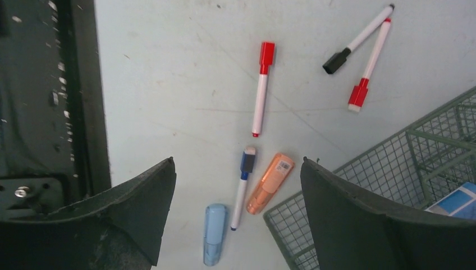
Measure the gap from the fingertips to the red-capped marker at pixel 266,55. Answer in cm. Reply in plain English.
I'd put it at 15.1 cm.
